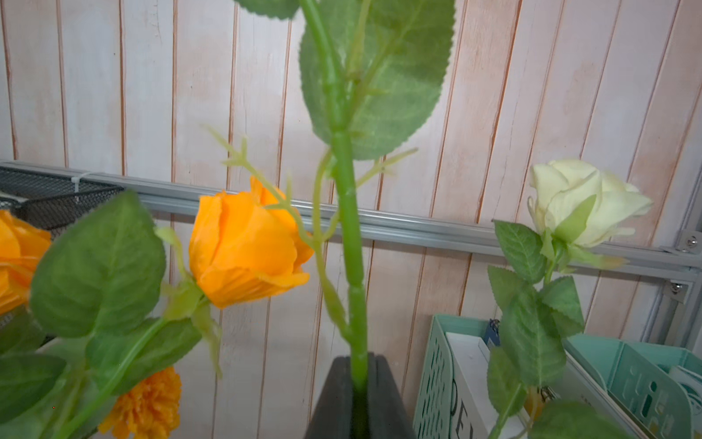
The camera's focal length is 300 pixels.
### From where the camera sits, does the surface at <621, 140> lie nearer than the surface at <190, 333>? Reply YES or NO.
NO

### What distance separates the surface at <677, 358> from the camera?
about 0.39 m

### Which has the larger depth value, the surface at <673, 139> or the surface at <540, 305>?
the surface at <673, 139>

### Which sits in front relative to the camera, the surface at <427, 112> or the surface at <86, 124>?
the surface at <427, 112>

